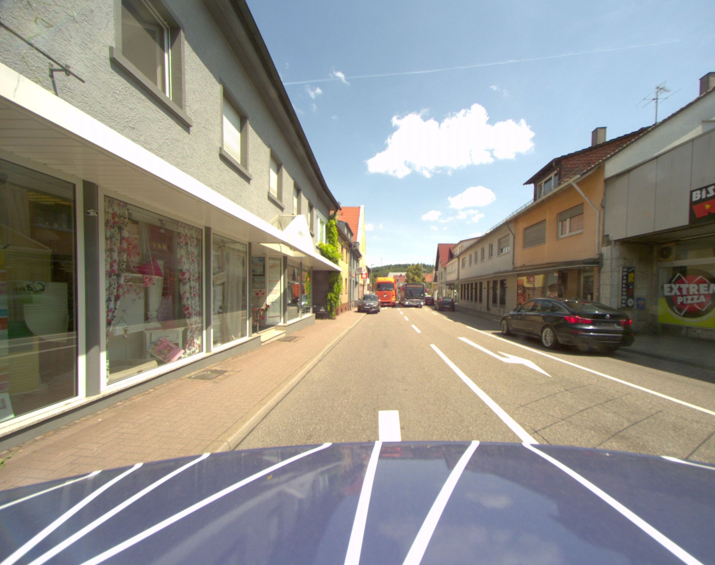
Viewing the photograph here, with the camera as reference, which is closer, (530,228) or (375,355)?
(375,355)

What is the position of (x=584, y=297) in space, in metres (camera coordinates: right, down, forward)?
(12.38, 0.82, 14.72)

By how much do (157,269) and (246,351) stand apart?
2.74 m

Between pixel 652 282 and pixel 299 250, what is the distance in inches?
510

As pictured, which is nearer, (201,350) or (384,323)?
(201,350)

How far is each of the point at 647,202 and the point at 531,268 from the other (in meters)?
7.60

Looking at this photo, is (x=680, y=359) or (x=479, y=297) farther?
(x=479, y=297)

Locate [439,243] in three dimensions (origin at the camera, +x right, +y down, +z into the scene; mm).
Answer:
(16628, -7752, 57318)

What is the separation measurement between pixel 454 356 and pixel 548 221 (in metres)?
11.9

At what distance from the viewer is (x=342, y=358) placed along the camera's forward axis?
7786mm

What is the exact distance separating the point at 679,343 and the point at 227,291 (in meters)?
13.9

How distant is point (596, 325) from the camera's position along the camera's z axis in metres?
6.42

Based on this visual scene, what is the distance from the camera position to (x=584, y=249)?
473 inches

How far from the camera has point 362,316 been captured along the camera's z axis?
70.7 ft

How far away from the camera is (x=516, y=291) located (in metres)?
18.2

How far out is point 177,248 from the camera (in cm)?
629

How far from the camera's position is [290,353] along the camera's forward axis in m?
7.89

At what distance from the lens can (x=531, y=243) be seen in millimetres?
16741

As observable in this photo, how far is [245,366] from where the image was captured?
6.26 metres

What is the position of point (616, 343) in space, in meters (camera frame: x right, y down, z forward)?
(6.03, 1.42, 6.15)

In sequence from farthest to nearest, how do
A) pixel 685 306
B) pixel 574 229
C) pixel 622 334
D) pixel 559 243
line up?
pixel 559 243 → pixel 574 229 → pixel 685 306 → pixel 622 334

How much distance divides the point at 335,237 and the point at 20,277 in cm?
1510

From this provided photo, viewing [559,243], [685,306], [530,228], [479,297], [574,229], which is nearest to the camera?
[685,306]
